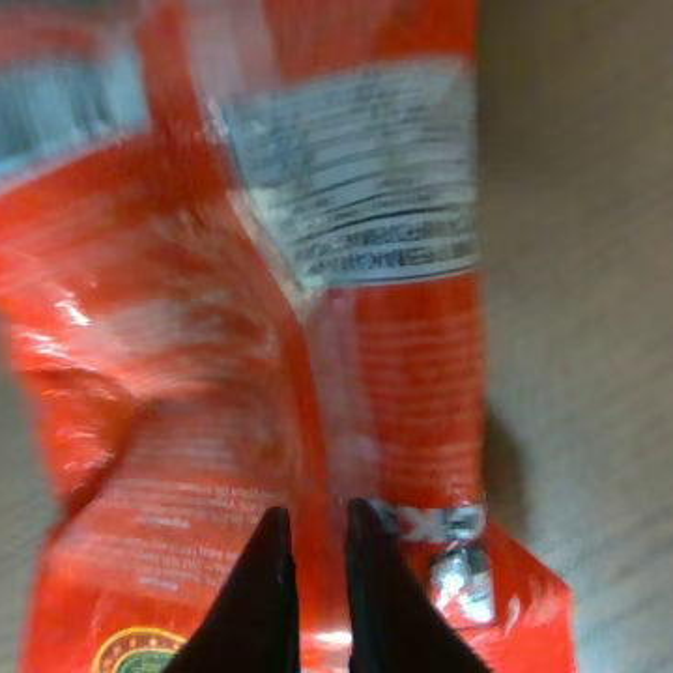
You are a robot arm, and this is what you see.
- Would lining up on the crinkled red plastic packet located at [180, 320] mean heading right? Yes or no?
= no
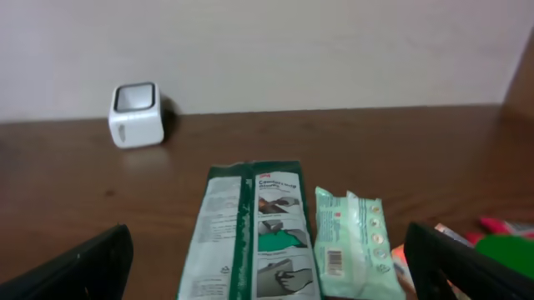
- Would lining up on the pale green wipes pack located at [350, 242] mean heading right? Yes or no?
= yes
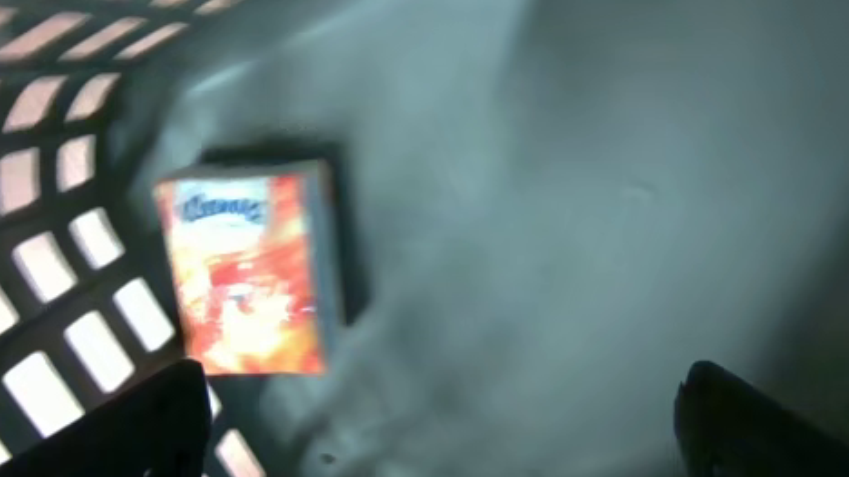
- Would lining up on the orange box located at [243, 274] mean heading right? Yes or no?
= no
